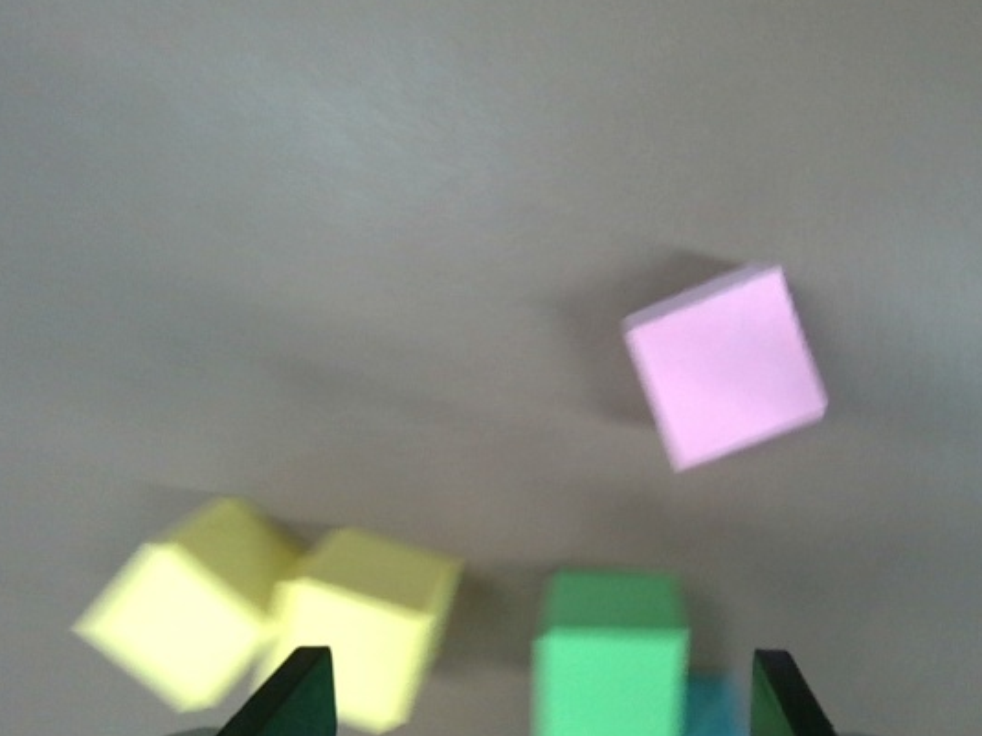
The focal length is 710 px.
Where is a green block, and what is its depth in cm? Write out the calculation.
Position in the image: (612, 643)
Opposite edges: (534, 662), (684, 667)
Apparent size = √((684 - 534)² + (667 - 662)²) = 150 px
Physical size ≈ 6.5 cm
Distance from the camera = focal length × physical size / apparent size = 710 × 6.5 / 150 = 30.8 cm
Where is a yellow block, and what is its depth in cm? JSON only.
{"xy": [371, 597], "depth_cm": 31.6}
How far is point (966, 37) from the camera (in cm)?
29.8
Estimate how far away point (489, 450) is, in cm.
35.2
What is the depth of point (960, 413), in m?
0.34
